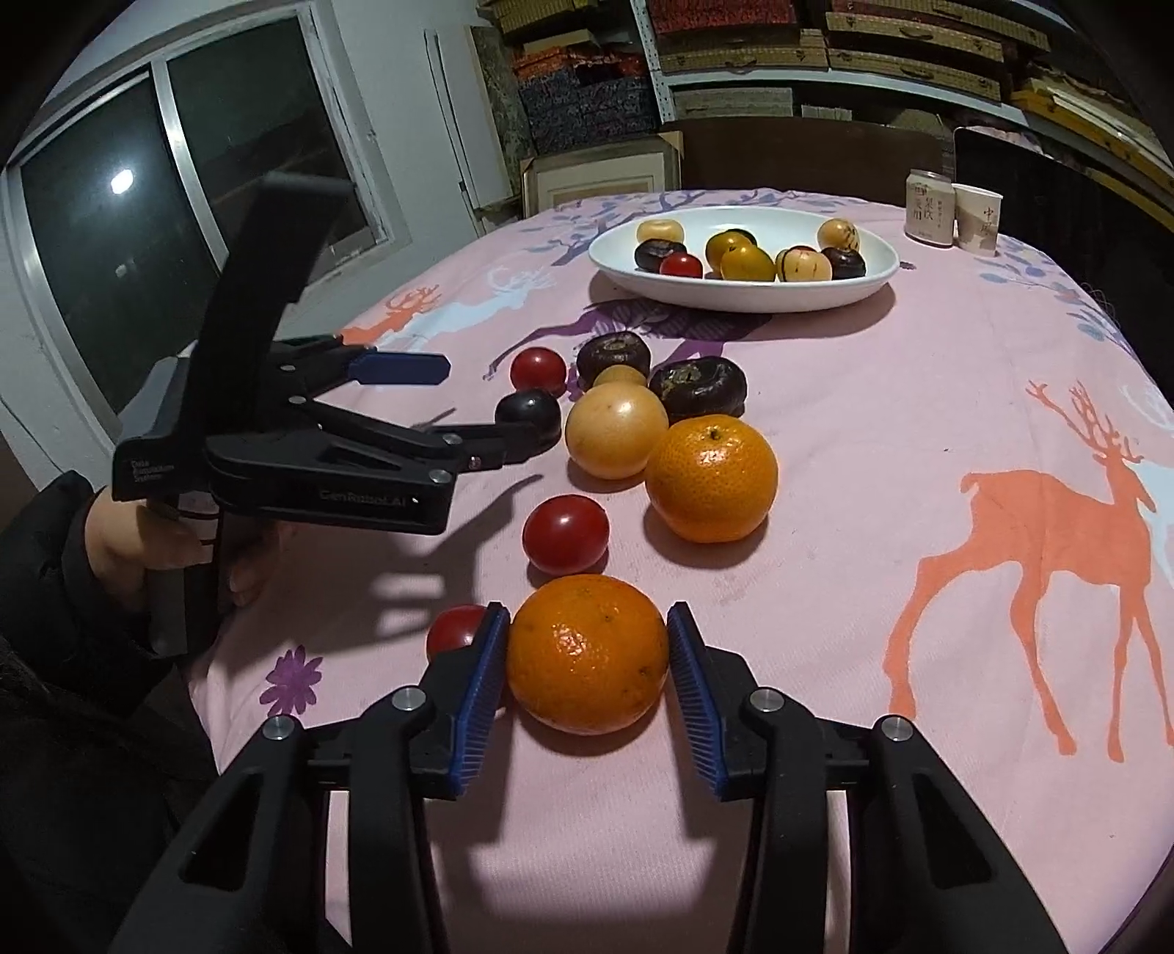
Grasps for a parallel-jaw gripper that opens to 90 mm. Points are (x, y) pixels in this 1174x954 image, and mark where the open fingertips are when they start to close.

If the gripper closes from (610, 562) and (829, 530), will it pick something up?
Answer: No

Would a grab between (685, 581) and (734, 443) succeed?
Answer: Yes

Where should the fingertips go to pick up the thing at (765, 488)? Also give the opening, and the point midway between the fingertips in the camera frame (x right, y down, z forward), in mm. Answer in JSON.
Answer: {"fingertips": [[619, 505], [806, 502]], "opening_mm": 70, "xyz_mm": [44, 1, 160]}

